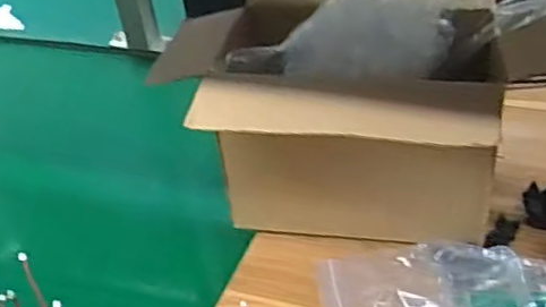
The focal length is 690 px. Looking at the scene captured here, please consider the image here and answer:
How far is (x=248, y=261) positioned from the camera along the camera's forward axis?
62.0 centimetres

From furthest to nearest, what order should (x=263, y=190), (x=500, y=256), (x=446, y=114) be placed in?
(x=263, y=190)
(x=500, y=256)
(x=446, y=114)

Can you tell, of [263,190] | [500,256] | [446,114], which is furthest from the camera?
[263,190]

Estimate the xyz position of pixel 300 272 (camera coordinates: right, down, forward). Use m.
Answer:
(0.025, 0.105, 0.606)

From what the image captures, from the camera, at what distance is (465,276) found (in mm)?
545

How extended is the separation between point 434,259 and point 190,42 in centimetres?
27.8

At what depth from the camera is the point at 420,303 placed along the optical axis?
533 mm

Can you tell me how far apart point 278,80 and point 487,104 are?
0.533ft

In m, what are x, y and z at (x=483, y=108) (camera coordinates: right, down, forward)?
(0.150, -0.032, 0.486)

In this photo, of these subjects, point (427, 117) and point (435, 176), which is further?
point (435, 176)

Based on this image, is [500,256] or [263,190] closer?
[500,256]

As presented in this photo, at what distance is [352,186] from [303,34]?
0.139 m

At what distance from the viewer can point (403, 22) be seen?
539 mm

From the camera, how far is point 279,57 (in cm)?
55.8

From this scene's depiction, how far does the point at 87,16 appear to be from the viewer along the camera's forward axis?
112.8 cm

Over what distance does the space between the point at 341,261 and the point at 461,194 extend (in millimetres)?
118

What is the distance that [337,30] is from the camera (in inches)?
21.50

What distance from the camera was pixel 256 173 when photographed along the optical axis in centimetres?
60.5

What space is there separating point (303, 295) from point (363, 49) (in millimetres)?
214

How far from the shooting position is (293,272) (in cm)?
60.7

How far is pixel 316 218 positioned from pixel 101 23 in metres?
0.627

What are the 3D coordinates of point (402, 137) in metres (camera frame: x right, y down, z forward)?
(0.092, -0.011, 0.482)

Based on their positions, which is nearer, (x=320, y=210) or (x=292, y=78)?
(x=292, y=78)
